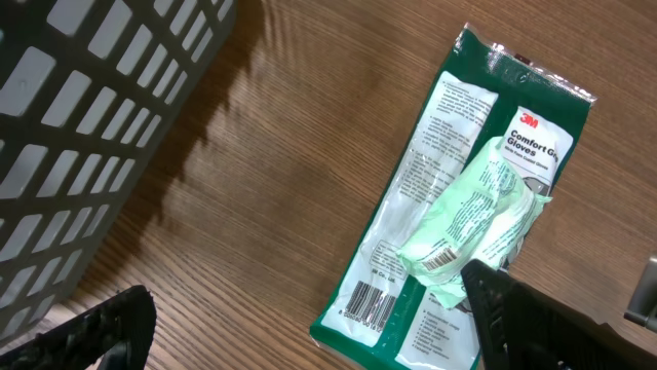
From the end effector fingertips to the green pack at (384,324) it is 20 cm.
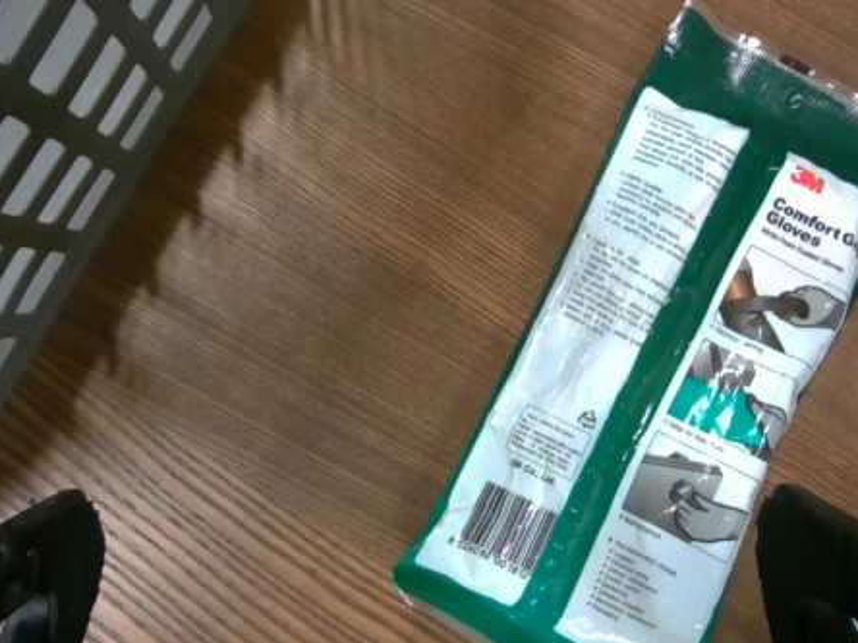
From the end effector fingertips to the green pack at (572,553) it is 20 cm.
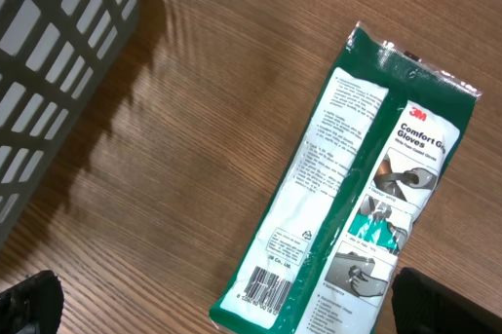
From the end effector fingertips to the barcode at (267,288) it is 19 cm.
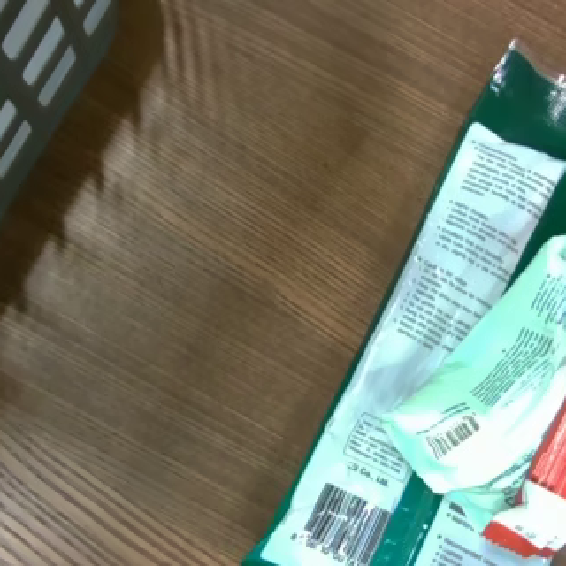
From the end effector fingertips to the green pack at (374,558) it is 20 cm.
